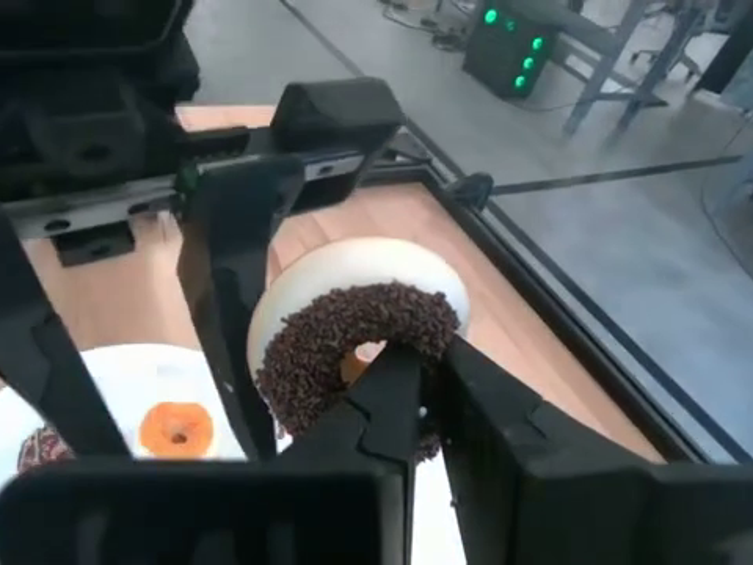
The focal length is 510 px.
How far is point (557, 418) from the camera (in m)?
0.068
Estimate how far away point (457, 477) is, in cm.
8.5
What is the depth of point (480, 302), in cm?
49.2
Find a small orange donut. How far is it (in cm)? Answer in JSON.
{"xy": [176, 426], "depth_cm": 30.4}
